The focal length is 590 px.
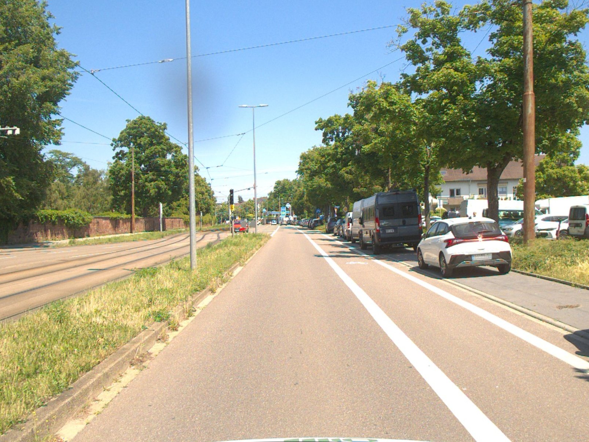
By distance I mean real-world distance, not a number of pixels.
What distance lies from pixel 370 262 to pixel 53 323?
14.9 metres

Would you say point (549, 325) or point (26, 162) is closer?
point (549, 325)

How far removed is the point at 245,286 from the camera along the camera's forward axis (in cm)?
1394

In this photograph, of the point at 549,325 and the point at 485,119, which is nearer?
the point at 549,325

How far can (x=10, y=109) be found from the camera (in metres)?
34.0

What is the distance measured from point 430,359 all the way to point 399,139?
78.7 feet

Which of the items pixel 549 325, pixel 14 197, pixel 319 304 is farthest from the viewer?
pixel 14 197

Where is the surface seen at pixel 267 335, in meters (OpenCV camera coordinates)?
(-0.37, 1.47, 8.02)

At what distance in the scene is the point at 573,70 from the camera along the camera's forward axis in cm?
1754

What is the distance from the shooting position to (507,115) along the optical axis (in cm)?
2000

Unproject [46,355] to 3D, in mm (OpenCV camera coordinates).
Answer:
(-2348, 1218, 5647)

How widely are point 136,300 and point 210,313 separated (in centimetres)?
125

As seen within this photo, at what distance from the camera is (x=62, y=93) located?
3729 centimetres

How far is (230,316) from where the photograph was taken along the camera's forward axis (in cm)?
951

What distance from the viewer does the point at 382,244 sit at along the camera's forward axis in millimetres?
25342

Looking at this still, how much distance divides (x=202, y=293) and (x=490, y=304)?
5.43 metres

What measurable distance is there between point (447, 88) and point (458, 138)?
5.93 ft

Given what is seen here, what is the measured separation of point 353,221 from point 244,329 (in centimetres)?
2796

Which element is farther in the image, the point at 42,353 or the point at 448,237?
the point at 448,237

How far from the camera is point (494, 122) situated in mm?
19340

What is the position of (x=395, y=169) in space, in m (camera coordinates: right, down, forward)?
(6.66, -3.24, 39.08)

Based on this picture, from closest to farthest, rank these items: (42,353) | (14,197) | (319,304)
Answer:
1. (42,353)
2. (319,304)
3. (14,197)

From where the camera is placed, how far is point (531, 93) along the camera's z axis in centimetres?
1827
